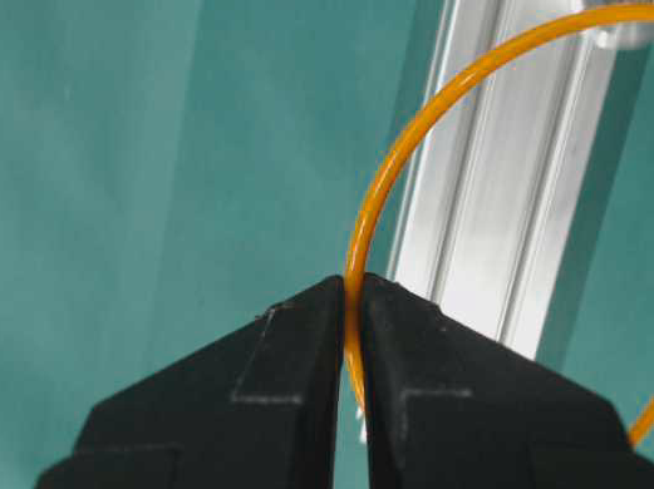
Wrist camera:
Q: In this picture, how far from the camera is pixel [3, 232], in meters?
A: Approximately 0.342 m
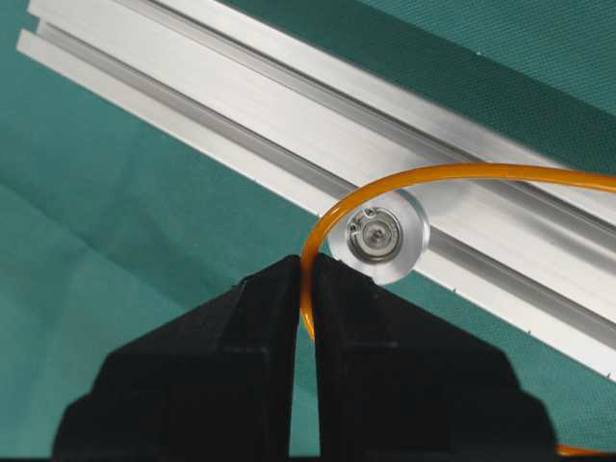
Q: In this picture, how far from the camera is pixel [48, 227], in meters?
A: Approximately 0.315 m
